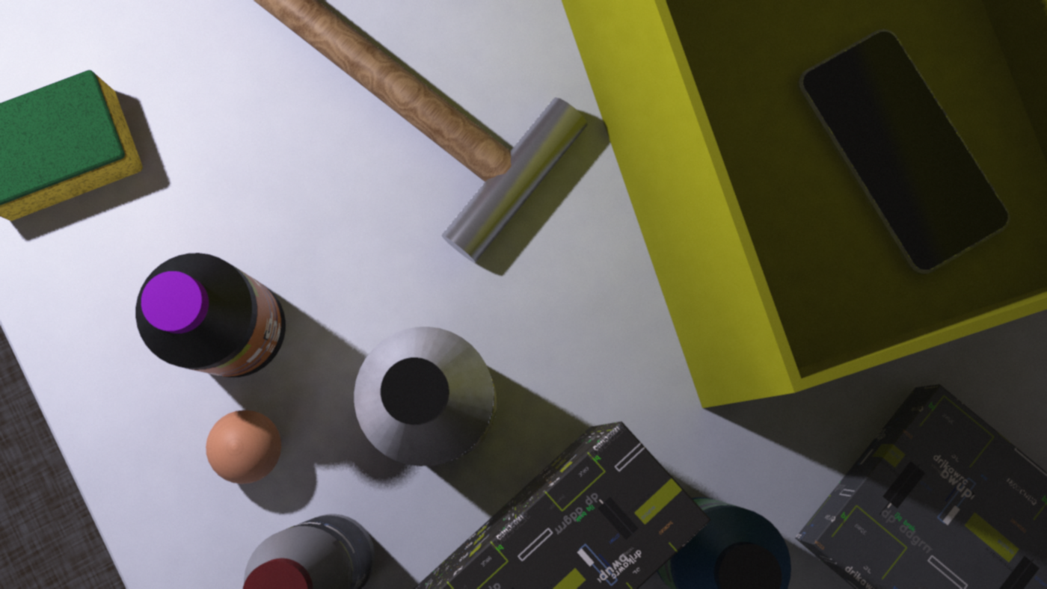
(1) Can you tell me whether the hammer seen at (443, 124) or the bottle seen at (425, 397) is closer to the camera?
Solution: the bottle
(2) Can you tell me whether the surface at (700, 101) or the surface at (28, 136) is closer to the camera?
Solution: the surface at (700, 101)
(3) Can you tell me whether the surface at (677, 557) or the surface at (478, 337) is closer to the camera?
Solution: the surface at (677, 557)
